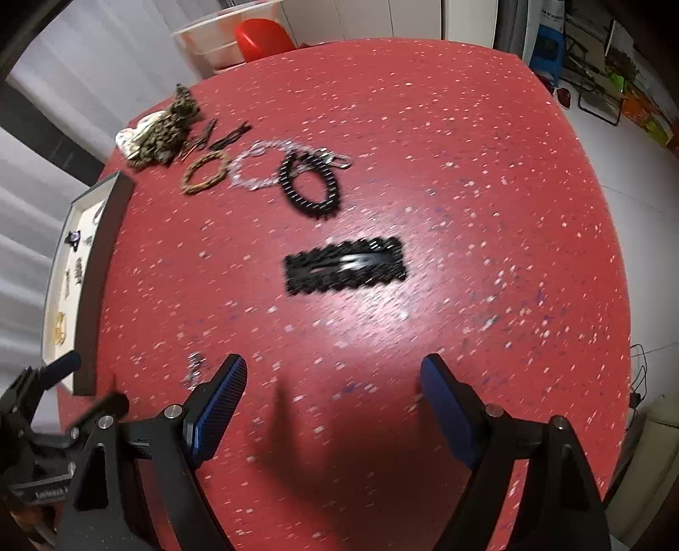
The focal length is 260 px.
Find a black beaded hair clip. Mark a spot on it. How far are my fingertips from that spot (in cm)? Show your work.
Where the fingertips would meet: at (334, 361), depth ≈ 12.9 cm
Black beaded hair clip: at (352, 265), depth ≈ 16.2 cm
Forward = object depth − fingertip depth = 16.2 − 12.9 = 3.3 cm
Right of the fingertips ≈ 1.1 cm
Down from the fingertips ≈ -5.2 cm
Total distance = √(forward² + right² + down²) = √(3.3² + 1.1² + (-5.2)²) = 6.3 cm
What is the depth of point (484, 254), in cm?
15.2
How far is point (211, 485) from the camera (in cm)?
15.0
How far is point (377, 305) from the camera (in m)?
0.16
